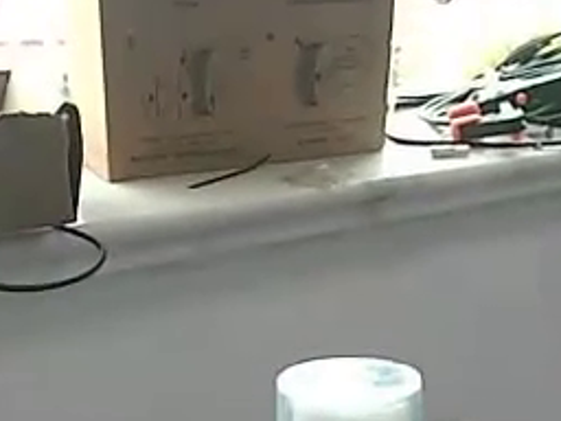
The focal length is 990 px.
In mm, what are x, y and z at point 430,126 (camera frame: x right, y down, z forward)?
(99, -55, 661)

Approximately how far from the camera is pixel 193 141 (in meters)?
0.55

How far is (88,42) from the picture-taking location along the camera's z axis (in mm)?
529

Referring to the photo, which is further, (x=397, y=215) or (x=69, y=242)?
(x=397, y=215)

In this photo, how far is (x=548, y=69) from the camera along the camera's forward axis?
26.97 inches

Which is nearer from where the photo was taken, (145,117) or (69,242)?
(69,242)

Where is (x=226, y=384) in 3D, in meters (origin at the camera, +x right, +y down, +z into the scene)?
(-0.031, 0.100, 0.563)

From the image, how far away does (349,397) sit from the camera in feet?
0.42

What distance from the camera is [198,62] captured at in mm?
540

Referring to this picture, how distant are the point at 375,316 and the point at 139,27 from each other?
224 millimetres

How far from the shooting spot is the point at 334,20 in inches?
22.58

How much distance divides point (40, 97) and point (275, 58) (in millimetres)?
142

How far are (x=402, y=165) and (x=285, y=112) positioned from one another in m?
0.07

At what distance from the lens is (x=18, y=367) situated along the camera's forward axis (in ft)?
1.61

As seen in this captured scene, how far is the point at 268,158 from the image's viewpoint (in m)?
0.58

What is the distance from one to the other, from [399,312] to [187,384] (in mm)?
152

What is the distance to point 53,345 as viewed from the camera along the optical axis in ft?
1.64

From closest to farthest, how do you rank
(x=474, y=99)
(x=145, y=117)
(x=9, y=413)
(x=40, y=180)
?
(x=40, y=180)
(x=9, y=413)
(x=145, y=117)
(x=474, y=99)

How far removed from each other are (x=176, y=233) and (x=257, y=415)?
0.468 feet

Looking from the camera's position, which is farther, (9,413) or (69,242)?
(9,413)

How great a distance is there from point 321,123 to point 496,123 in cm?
11.8

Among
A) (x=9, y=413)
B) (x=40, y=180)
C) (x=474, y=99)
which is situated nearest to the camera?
(x=40, y=180)

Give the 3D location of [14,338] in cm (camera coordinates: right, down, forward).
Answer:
(-13.1, 6.3, 48.7)
